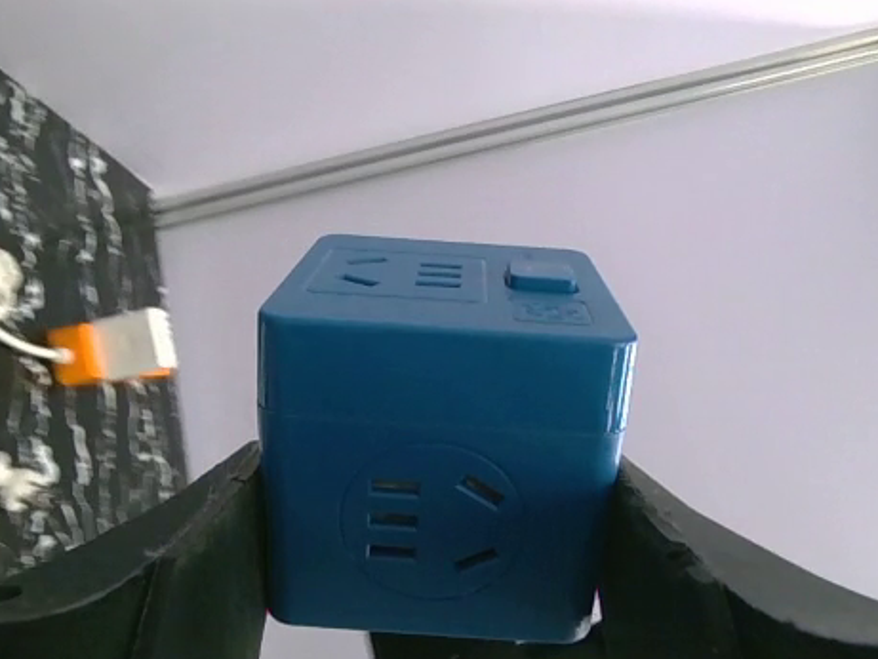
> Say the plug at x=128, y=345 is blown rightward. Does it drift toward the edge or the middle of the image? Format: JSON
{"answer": "the middle"}
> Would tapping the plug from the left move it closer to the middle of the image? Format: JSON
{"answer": "yes"}
